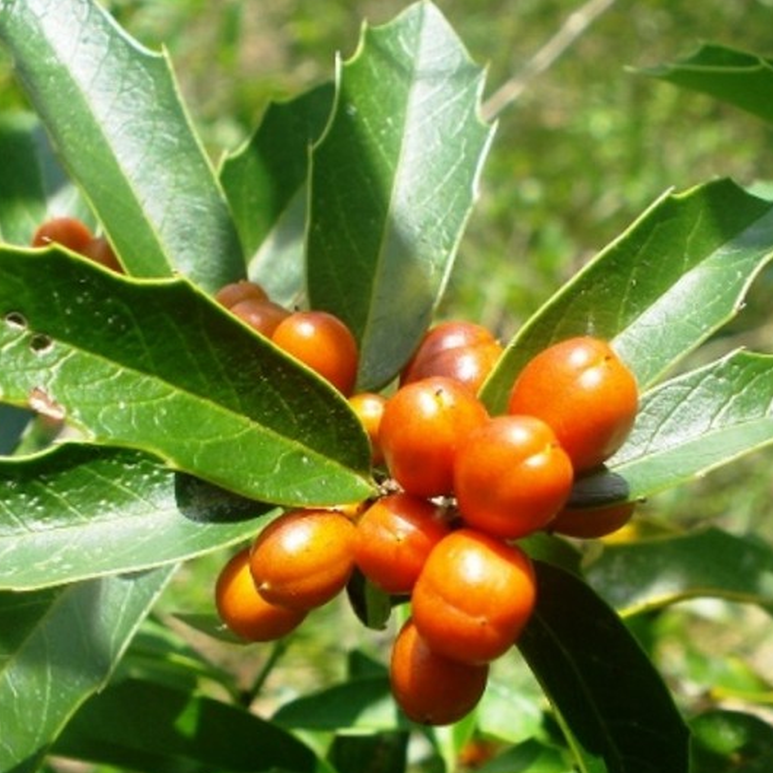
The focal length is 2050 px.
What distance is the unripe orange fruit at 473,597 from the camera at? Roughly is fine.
That's 19 cm.
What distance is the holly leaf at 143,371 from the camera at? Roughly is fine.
That's 19 cm.
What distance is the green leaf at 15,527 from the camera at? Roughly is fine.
That's 20 cm.
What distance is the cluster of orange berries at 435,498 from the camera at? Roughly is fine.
That's 20 cm.
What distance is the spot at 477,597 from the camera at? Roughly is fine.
That's 19 cm.
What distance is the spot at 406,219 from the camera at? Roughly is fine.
That's 23 cm.
